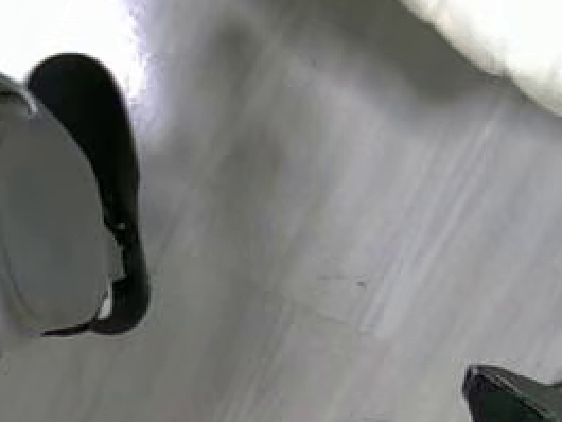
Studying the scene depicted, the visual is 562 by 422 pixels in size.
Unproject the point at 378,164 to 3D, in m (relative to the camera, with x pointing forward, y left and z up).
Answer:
(0.597, -0.063, 0.030)

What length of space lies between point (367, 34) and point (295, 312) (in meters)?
0.19

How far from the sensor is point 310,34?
1.913 ft

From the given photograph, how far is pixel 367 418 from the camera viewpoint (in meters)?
0.64

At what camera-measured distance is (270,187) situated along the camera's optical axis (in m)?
0.59

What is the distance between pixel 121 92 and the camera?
1.856 ft

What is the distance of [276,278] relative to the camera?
1.989 ft

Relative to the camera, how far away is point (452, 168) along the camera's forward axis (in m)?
0.60

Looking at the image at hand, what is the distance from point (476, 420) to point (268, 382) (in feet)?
1.66

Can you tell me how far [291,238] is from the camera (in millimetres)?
604

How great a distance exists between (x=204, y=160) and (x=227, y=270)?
0.257ft

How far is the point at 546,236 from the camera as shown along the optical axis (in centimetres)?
61.5

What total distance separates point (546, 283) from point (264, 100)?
0.774ft

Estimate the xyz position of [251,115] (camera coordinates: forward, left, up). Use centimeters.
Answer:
(58.3, 2.1, 6.3)

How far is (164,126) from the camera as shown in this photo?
0.57 metres

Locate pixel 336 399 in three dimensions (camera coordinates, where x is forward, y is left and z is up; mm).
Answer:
(629, -39, -137)

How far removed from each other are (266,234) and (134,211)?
93mm
